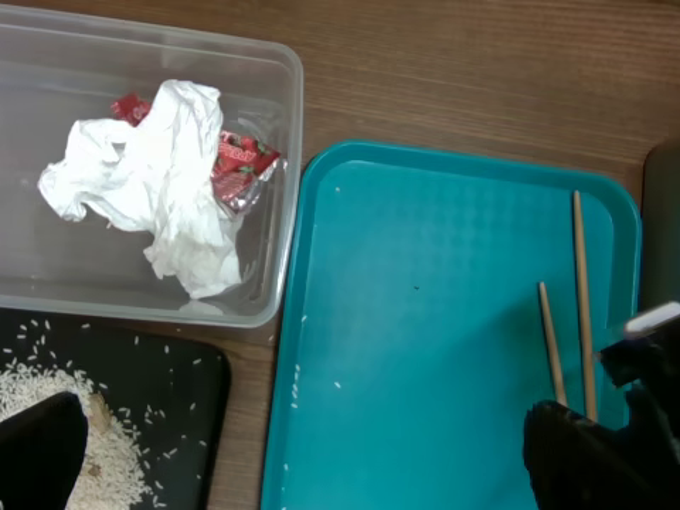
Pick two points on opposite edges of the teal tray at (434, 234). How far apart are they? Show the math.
Actual span ≈ 26.3 cm
Edge pixels: (284, 321), (579, 358)
Apparent span = √((579 − 284)² + (358 − 321)²) = 297 px
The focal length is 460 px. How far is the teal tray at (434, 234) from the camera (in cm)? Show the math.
Distance from the camera = focal length × actual span / apparent span = 460 × 26.3 / 297 = 40.7 cm
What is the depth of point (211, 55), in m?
0.313
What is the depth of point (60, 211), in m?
0.361
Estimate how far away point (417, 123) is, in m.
0.410
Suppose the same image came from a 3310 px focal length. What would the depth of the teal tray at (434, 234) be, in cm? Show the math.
Distance from the camera = focal length × actual span / apparent span = 3310 × 26.3 / 297 = 293.1 cm
